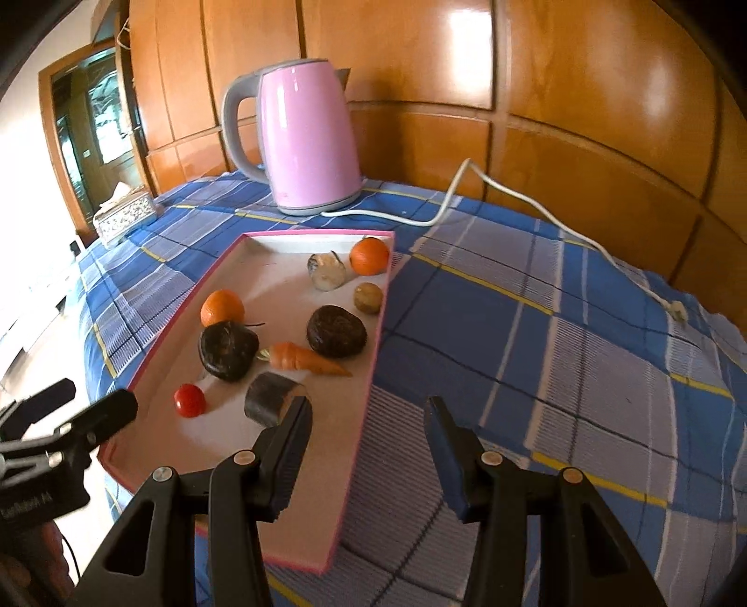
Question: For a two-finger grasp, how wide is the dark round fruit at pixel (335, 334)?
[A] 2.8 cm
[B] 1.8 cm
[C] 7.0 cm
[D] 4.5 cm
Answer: D

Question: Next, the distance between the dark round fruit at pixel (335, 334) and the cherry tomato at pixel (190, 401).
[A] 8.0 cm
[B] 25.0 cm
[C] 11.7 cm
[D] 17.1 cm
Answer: C

